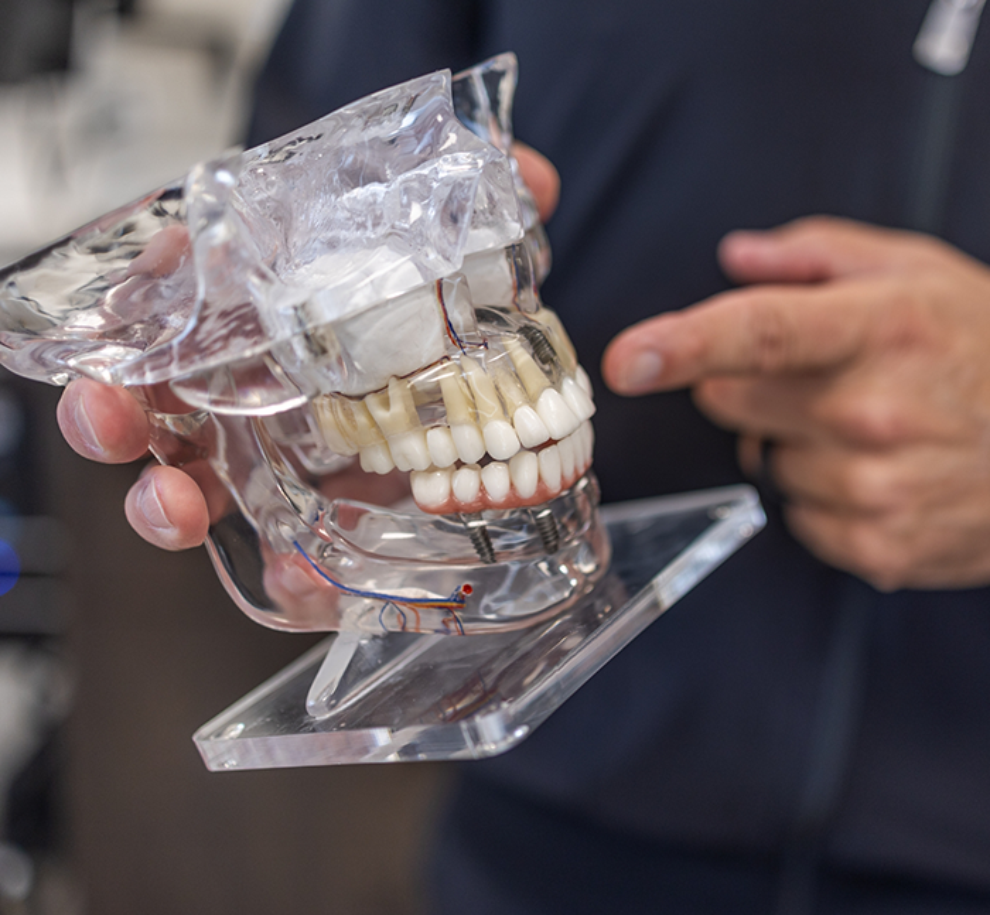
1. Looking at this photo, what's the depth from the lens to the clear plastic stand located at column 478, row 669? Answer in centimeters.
29.8 centimeters
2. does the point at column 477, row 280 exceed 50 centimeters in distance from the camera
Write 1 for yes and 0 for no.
0
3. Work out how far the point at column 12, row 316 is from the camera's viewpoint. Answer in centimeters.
26.9 centimeters
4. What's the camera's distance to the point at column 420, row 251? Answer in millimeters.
276 millimeters
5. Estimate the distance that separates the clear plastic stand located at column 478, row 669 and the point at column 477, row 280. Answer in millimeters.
90 millimeters
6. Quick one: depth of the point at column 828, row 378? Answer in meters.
0.428 meters
